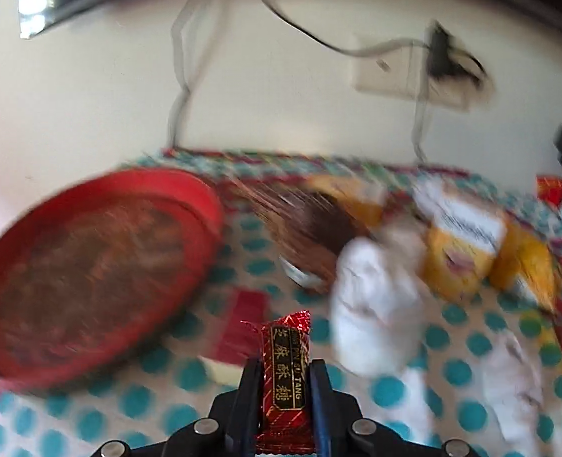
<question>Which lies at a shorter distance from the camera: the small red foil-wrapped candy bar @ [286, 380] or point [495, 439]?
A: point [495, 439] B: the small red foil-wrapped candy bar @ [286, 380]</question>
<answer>B</answer>
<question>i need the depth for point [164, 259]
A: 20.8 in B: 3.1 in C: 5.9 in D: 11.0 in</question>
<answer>D</answer>
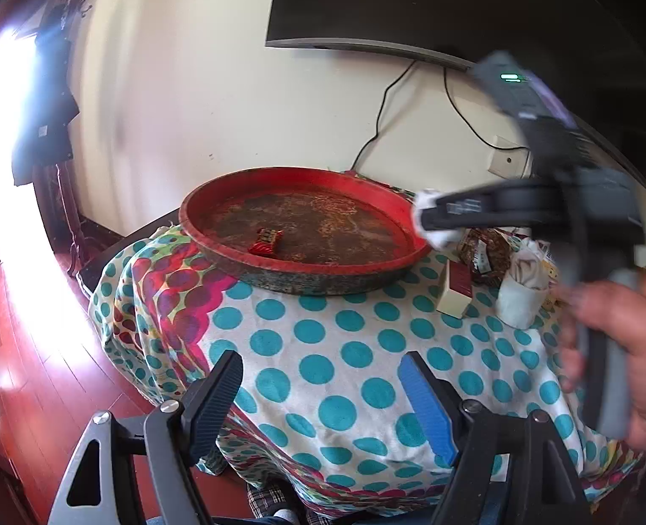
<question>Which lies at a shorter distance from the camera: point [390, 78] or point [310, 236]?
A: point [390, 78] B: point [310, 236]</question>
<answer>B</answer>
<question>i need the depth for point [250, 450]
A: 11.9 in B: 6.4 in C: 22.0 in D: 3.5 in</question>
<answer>A</answer>
